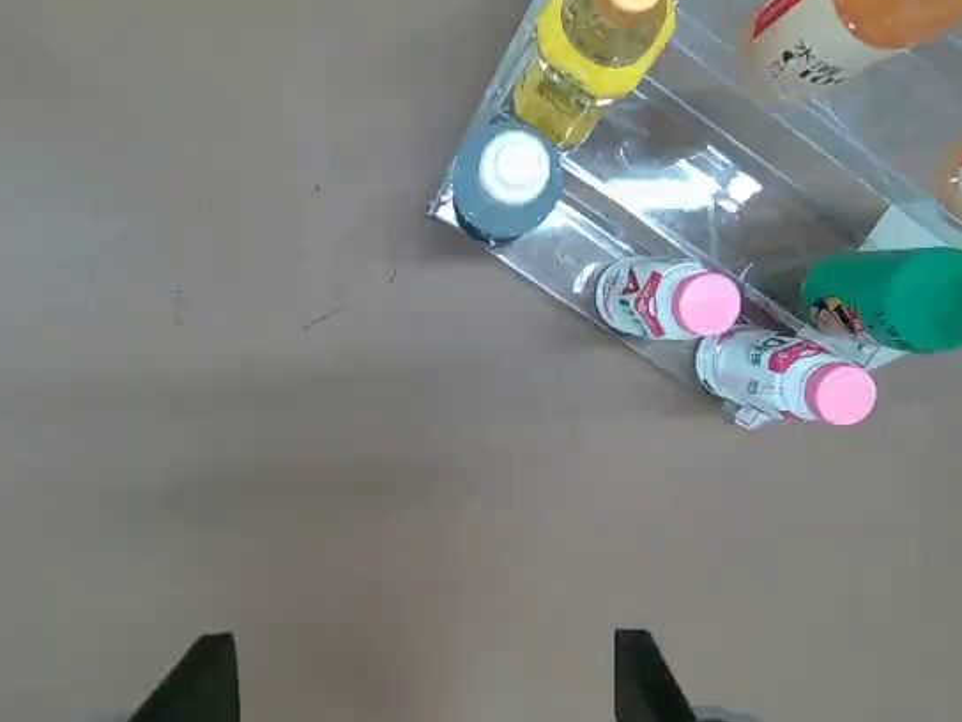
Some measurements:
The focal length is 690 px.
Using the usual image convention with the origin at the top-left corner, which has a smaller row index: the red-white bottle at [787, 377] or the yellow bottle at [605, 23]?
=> the yellow bottle
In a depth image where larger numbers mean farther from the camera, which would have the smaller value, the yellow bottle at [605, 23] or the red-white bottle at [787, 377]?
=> the yellow bottle
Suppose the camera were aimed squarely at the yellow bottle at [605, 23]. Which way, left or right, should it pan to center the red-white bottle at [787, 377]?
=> right
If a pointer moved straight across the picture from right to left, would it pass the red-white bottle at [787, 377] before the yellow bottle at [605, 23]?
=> yes
